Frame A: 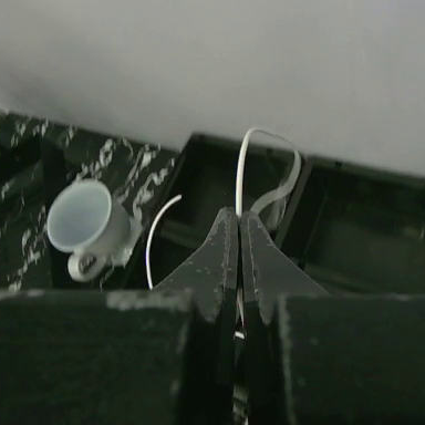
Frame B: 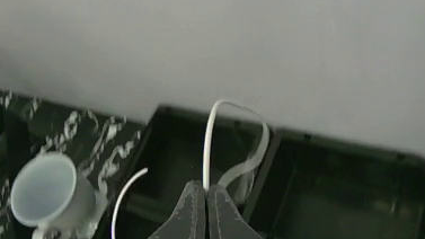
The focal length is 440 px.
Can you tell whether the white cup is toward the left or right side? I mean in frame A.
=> left
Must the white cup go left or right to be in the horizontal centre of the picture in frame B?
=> right
